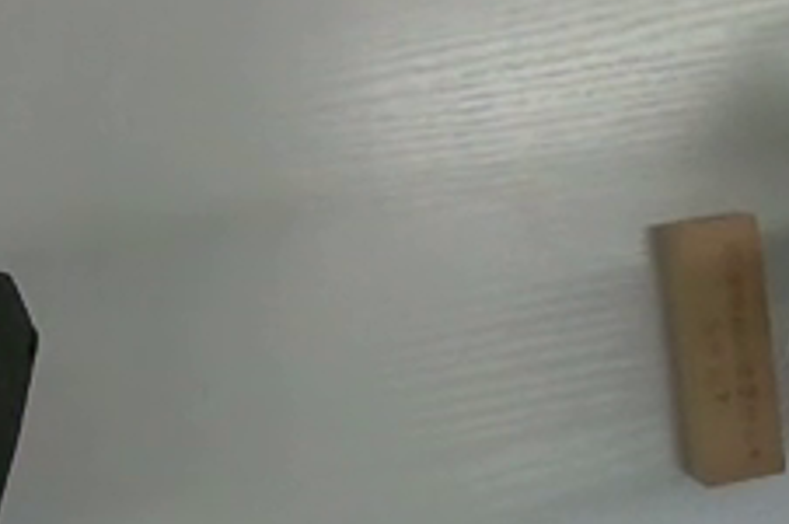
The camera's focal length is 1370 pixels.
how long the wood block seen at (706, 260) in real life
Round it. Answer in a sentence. Taking its longest dimension, the wood block seen at (706, 260) measures about 8 cm.
